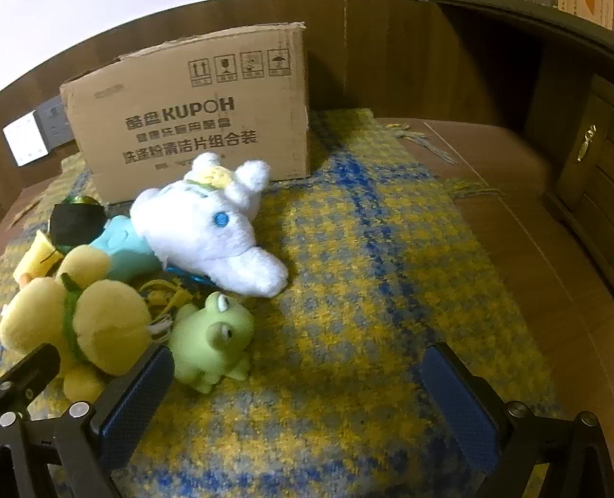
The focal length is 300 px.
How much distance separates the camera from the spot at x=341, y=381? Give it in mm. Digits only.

159

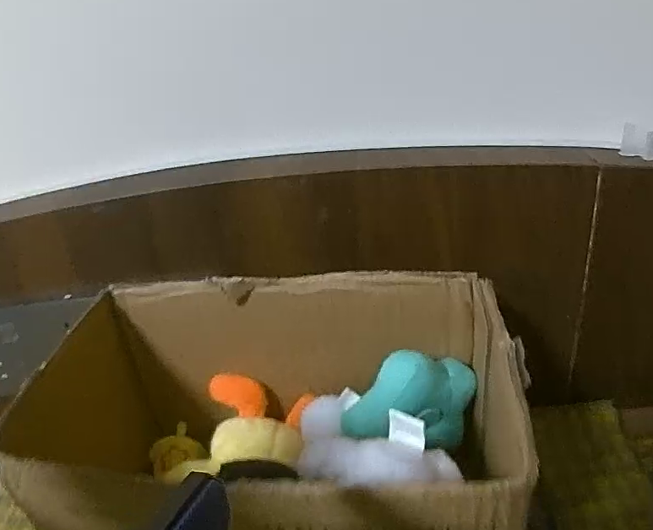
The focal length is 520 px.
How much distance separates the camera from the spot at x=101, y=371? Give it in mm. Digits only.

295

